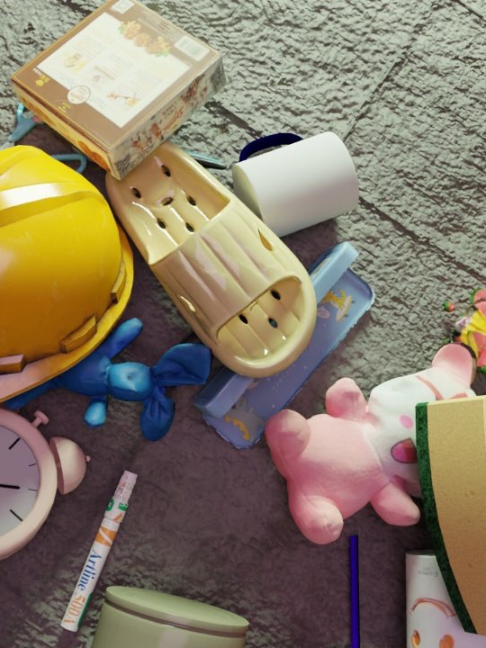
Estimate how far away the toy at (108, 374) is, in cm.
73.1
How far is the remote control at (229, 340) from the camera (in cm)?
76.4
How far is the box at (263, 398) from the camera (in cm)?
77.3
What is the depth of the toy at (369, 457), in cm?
75.7
